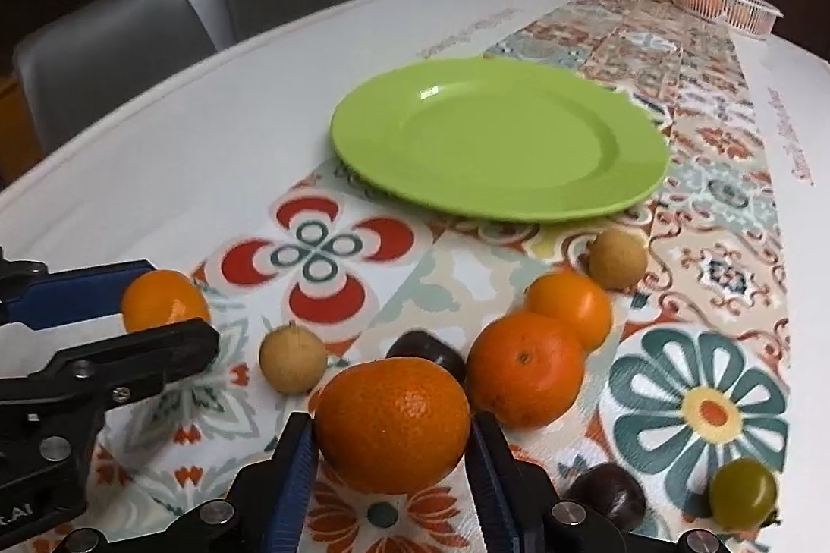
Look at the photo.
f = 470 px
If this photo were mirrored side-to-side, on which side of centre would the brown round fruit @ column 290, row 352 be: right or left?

right

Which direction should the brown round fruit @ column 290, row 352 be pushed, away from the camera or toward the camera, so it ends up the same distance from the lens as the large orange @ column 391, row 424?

toward the camera

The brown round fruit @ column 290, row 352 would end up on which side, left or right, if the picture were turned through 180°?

right

